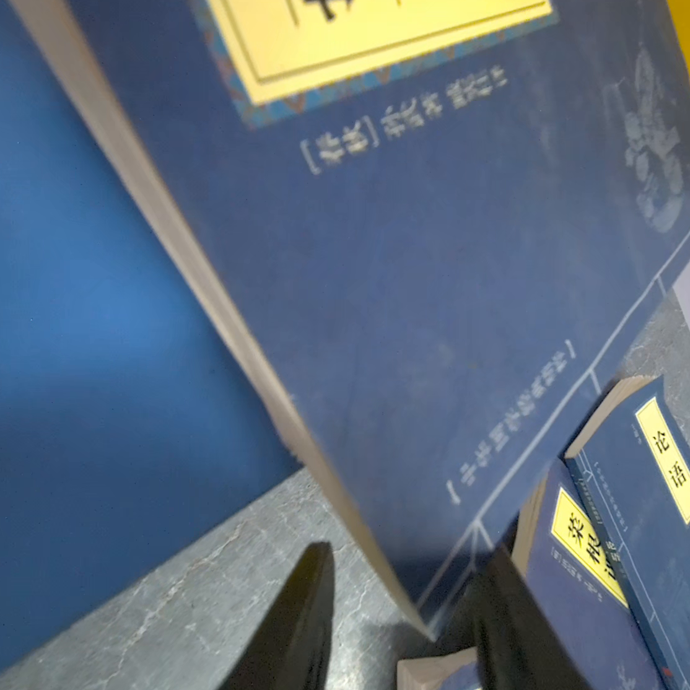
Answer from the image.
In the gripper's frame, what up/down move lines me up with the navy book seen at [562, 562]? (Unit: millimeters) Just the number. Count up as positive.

-149

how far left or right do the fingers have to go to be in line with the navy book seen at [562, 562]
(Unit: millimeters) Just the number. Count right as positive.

106

